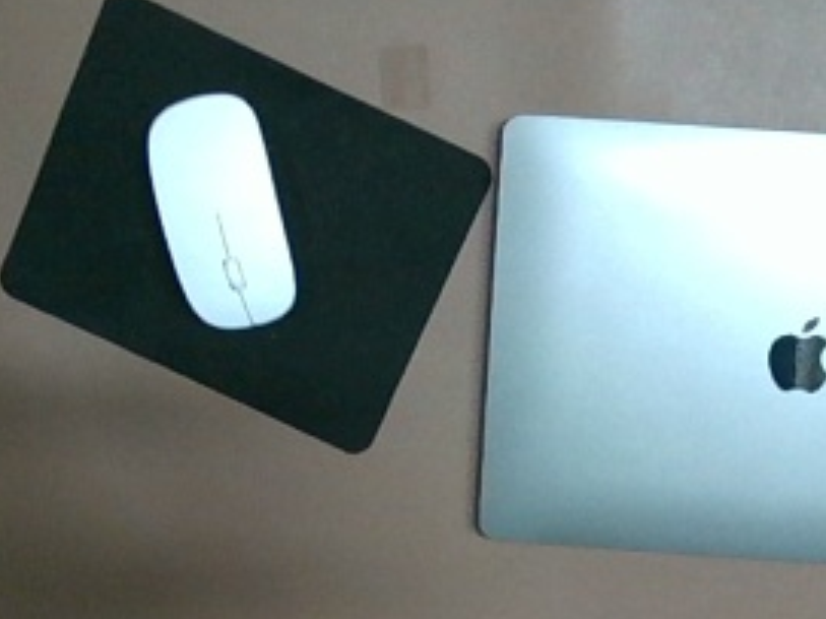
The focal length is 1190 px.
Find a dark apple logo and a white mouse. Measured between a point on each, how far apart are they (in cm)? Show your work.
Dark apple logo: at (793, 355), depth ~ 58.3 cm
White mouse: at (217, 205), depth ~ 56.5 cm
Offset in the image plane ~ 28.9 cm
Depth offset = 58.3 - 56.5 = 1.8 cm
Straight-line distance = sqrt(offset in the image plane**2 + depth offset**2) = sqrt(28.9**2 + 1.8**2) = 29.0 cm
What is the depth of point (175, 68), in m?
0.573
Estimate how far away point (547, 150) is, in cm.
56.9
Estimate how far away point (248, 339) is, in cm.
59.9
